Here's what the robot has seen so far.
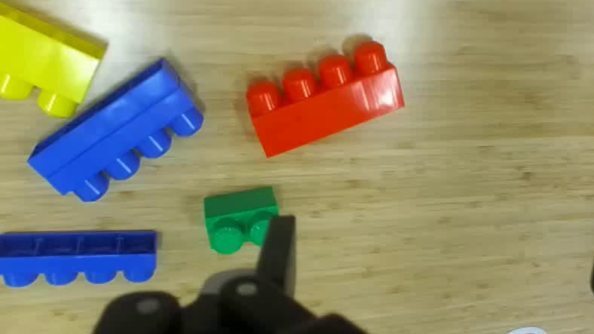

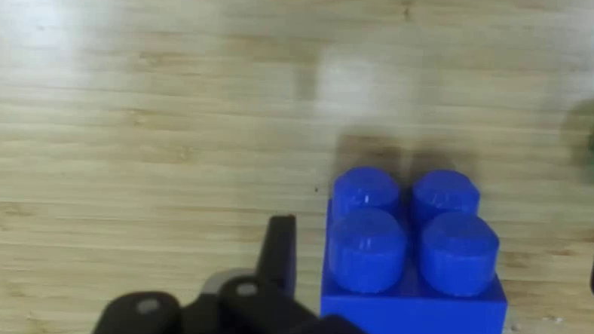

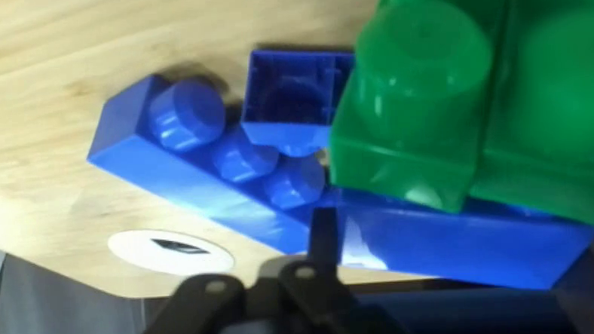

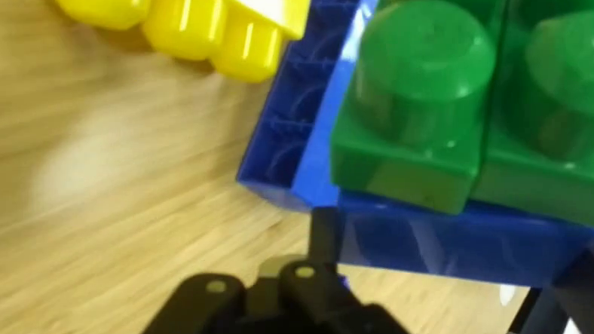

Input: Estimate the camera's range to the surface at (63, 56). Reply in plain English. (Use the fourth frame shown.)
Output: 6.9 inches or so.
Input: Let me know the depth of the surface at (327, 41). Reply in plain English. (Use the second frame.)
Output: 8.1 inches or so.
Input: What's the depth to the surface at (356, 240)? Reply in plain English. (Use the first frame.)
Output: I'd estimate 22.5 inches.
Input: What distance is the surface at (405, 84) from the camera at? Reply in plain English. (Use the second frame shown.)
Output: That's 8.3 inches.
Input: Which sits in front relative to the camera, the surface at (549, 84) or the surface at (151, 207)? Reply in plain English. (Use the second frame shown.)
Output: The surface at (549, 84) is closer to the camera.
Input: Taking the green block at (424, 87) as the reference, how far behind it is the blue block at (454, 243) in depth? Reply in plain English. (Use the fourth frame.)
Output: Around 1.4 inches, I think.
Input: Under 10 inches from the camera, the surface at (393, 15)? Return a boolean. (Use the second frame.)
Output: true
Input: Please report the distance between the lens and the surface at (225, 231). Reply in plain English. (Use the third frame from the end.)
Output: 10.0 inches from the camera.
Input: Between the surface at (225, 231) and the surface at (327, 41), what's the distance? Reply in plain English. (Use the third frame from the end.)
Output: Roughly 3.9 inches in a straight line.
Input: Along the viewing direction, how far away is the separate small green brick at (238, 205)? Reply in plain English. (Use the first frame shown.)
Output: Close to 19.1 inches.
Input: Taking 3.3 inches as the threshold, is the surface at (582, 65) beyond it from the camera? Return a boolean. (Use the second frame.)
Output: true
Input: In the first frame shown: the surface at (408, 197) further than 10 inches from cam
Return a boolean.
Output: true
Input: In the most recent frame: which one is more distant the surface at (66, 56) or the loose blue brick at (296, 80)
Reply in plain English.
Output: The farther one is the loose blue brick at (296, 80).
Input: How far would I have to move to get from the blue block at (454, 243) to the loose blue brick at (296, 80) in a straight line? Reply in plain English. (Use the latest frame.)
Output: 5.0 inches
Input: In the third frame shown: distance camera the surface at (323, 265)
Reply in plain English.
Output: The surface at (323, 265) sits about 4.9 inches away.
